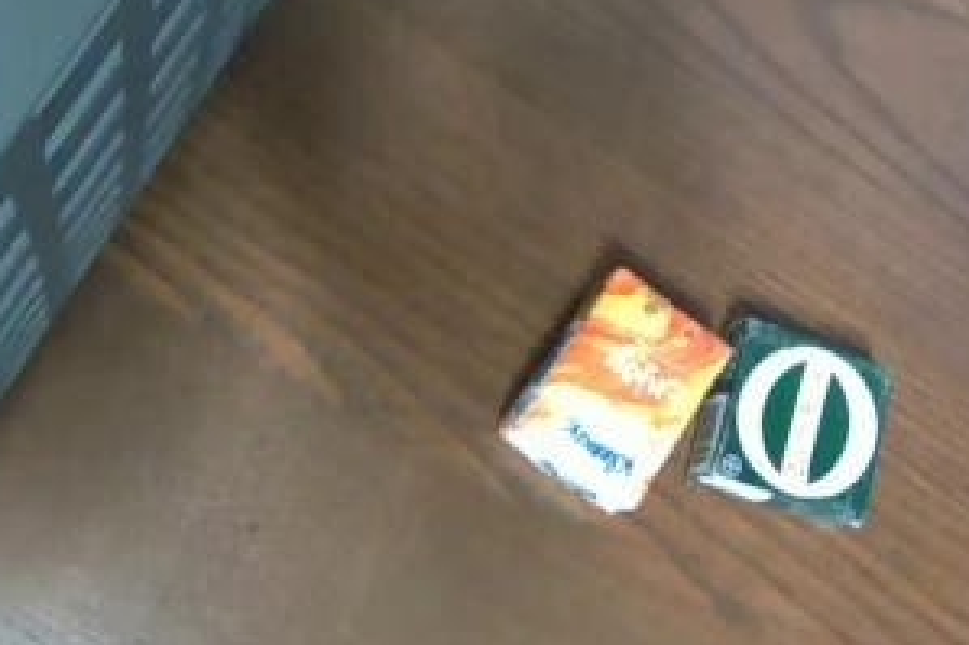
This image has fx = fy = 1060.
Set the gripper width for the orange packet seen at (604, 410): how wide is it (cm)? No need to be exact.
About 5 centimeters.
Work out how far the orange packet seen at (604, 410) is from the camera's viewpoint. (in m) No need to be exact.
About 0.37 meters.
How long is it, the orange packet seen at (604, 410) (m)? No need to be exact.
About 0.07 meters.
